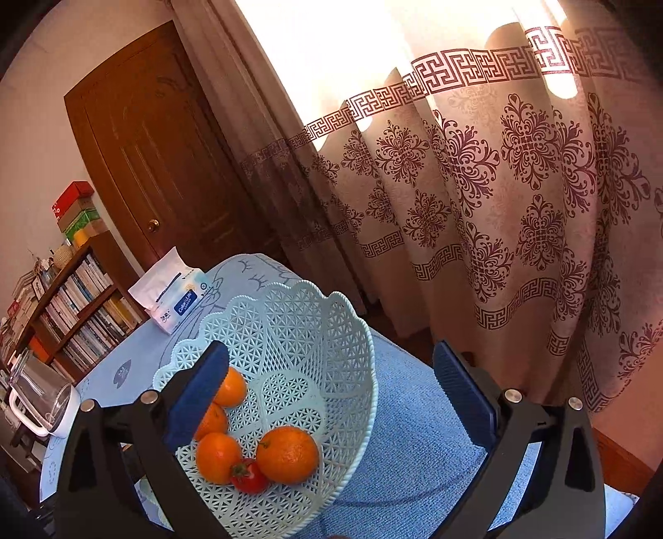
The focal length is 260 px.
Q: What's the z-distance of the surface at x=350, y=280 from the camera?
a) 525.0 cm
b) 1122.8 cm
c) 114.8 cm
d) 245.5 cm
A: c) 114.8 cm
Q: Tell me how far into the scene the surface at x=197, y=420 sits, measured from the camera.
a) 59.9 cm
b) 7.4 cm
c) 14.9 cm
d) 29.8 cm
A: b) 7.4 cm
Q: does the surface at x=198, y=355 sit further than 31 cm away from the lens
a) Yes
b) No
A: b) No
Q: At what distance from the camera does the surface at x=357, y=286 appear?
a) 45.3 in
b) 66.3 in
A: a) 45.3 in
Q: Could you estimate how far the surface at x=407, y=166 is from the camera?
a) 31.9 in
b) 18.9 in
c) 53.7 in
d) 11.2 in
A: b) 18.9 in
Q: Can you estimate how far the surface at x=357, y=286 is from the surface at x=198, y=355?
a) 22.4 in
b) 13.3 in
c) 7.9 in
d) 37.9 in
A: d) 37.9 in
